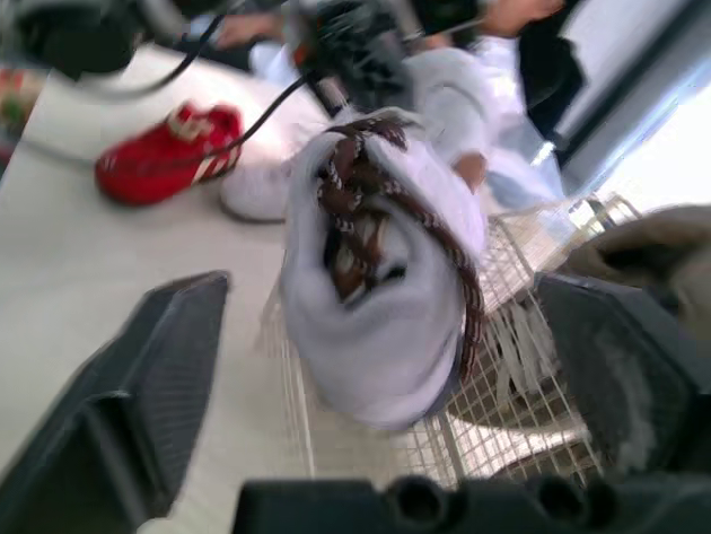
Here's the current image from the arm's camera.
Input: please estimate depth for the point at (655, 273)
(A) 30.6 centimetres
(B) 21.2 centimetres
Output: (B)
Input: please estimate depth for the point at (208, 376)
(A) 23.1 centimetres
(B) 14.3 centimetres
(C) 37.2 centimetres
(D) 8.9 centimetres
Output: (D)
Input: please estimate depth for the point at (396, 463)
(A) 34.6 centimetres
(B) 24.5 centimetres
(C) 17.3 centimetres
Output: (A)
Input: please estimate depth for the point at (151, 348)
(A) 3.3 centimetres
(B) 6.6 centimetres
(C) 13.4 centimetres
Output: (B)
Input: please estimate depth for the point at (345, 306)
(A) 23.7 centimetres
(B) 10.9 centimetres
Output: (B)
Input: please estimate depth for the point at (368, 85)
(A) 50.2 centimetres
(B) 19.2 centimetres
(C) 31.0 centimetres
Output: (B)
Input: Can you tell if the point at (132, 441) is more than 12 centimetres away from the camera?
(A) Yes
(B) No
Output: (B)
